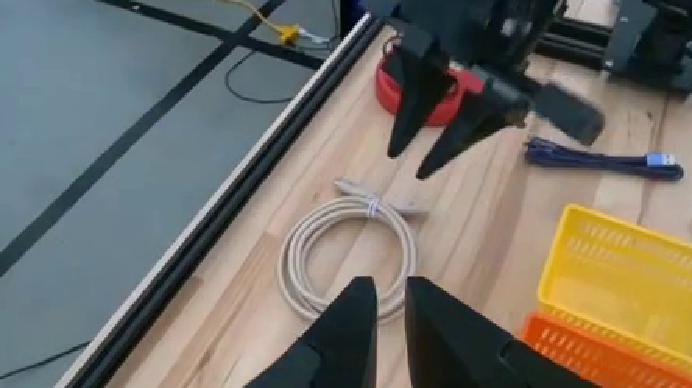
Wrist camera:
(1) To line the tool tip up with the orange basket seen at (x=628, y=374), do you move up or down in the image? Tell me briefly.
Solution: Down.
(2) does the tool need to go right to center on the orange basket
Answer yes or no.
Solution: yes
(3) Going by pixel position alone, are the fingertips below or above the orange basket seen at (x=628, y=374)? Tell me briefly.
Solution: In the image, the fingertips are above the orange basket seen at (x=628, y=374).
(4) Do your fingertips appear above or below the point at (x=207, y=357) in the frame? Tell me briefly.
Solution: In the frame, the fingertips are above the point at (x=207, y=357).
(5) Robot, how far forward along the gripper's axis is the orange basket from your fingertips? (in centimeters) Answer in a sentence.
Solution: It's 24 centimeters.
